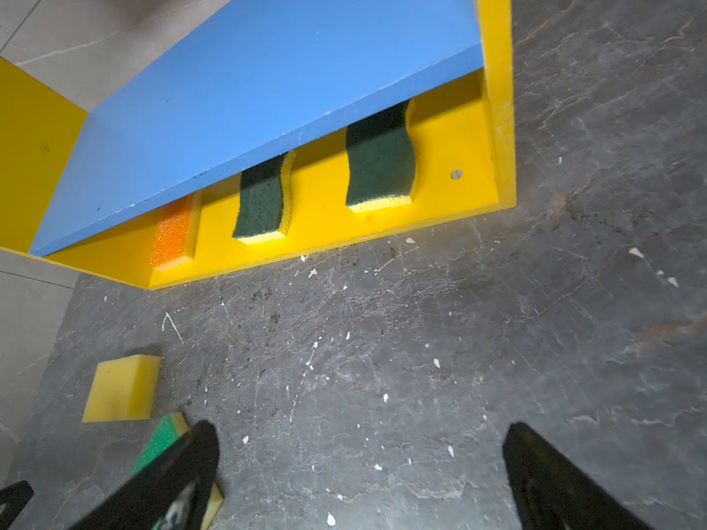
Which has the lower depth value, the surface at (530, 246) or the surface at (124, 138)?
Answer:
the surface at (530, 246)
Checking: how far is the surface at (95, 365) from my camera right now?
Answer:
0.484 m
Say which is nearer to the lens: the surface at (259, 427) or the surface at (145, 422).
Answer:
the surface at (259, 427)
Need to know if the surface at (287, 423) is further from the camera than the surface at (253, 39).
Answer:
yes
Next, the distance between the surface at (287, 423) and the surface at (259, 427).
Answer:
0.036 m
